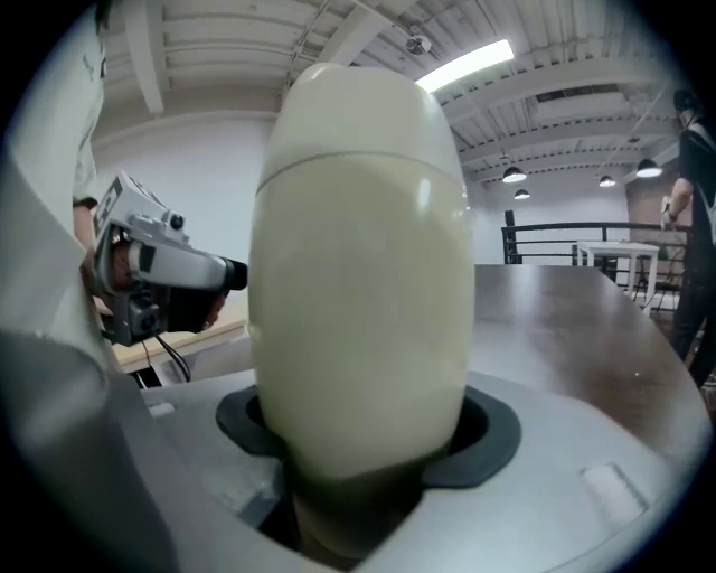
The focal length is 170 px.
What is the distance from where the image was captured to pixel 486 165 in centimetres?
354.2

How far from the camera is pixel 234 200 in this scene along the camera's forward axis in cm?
116.2

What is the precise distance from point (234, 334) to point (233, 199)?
129.3 cm

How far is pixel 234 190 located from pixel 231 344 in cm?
150.6

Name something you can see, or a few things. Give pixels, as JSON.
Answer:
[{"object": "bottle", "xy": [358, 291]}]

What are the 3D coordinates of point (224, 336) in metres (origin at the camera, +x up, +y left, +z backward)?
(-0.189, 0.519, -0.504)

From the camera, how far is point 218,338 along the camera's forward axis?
1.605 ft

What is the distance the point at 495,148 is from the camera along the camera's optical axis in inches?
94.92

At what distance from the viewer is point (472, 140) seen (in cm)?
247.7

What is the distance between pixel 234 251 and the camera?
3.995ft

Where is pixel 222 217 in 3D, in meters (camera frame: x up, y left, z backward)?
(0.568, 1.209, -1.122)

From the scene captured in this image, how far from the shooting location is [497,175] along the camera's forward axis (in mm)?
3662

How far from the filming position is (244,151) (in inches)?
44.31
